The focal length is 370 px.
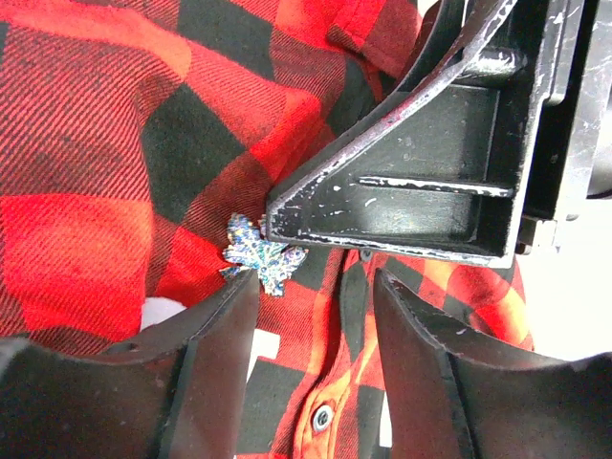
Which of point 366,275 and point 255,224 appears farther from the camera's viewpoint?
point 366,275

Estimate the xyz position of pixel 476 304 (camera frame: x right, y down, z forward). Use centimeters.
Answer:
(12.2, 5.5, 27.3)

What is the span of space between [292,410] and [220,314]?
9.5 cm

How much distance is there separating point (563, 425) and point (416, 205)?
3.75 inches

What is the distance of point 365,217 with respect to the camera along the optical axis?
0.420 ft

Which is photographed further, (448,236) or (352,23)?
(352,23)

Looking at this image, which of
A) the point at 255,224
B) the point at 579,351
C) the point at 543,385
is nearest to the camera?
the point at 543,385

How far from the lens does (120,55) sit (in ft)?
0.286

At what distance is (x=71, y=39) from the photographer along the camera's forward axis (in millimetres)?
82

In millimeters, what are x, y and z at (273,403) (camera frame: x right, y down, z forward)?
(-16, 75, 161)

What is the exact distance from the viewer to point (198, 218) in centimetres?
13.8

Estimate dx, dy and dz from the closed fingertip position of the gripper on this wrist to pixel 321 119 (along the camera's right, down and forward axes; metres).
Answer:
(0.004, -0.068, 0.015)

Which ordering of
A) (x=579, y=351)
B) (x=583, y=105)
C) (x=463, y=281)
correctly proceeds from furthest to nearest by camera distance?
(x=579, y=351)
(x=463, y=281)
(x=583, y=105)

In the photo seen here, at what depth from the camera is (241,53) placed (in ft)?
0.486

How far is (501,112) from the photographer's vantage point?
0.399ft

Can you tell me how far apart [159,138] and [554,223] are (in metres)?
0.126

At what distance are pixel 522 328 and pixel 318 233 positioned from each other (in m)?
0.219

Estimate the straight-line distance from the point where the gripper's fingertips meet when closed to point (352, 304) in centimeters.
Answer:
5.0

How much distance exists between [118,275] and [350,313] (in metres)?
0.123

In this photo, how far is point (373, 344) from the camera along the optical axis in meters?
0.204

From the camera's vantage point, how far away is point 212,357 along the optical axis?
0.278ft

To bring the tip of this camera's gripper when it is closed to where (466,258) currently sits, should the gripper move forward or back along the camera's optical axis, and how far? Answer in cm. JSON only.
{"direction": "back", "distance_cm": 2.9}

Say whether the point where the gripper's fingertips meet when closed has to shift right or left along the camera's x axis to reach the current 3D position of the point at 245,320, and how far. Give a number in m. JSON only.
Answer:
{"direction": "left", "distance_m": 0.022}

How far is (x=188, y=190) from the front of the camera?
0.128 m

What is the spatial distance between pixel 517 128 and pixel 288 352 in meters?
0.122

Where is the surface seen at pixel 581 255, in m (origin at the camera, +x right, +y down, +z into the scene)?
(0.404, 0.038, 0.551)

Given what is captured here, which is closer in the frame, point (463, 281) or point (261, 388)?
point (261, 388)
